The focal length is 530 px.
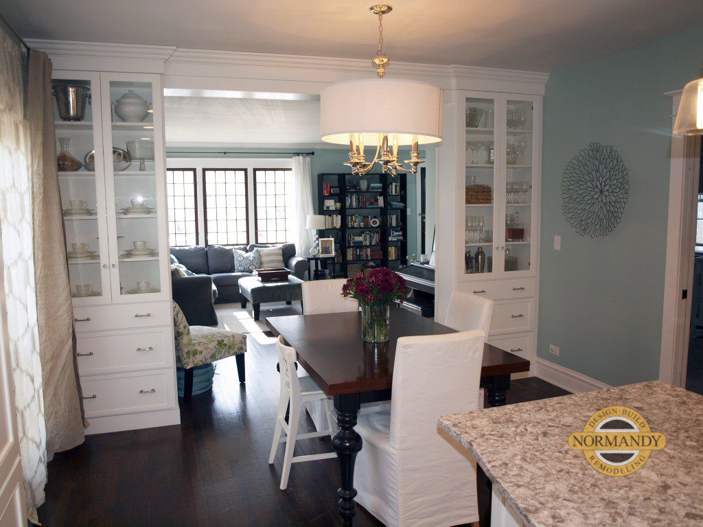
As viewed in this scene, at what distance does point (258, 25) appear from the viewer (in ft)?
9.96

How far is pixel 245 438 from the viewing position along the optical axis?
343cm

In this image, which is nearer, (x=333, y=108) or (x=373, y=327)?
(x=333, y=108)

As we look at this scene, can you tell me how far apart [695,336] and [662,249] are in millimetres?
2857

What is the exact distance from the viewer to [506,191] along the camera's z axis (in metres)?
4.41

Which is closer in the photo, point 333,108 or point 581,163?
point 333,108

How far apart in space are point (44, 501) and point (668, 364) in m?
3.69

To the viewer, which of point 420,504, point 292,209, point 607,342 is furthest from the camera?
point 292,209

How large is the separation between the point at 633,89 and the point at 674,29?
47 cm

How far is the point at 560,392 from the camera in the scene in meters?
4.19

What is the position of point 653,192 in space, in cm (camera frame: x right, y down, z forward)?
(197, -46, 347)

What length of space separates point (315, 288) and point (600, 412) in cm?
247

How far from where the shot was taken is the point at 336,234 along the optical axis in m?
9.43

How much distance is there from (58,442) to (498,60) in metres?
3.87

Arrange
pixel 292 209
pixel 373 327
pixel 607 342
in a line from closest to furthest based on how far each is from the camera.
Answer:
1. pixel 373 327
2. pixel 607 342
3. pixel 292 209

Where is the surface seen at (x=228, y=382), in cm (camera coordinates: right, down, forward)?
(-106, 102, 457)

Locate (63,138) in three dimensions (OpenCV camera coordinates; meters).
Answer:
(-1.88, -0.82, 3.48)

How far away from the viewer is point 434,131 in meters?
2.40

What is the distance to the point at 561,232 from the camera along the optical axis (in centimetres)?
428

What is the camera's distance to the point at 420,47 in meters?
3.55

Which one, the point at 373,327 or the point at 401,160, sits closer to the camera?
the point at 373,327

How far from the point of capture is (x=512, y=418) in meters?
1.55

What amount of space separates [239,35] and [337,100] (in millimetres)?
1251
